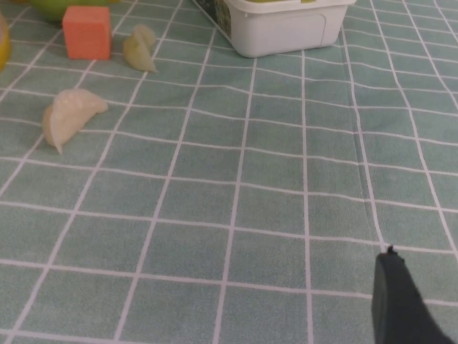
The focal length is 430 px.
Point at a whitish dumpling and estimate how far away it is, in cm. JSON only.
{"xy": [71, 114], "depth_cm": 30.9}
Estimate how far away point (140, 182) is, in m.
0.29
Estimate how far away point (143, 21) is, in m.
0.46
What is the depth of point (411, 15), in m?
0.56
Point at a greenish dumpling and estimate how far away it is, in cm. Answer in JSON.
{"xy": [140, 48], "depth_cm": 38.9}
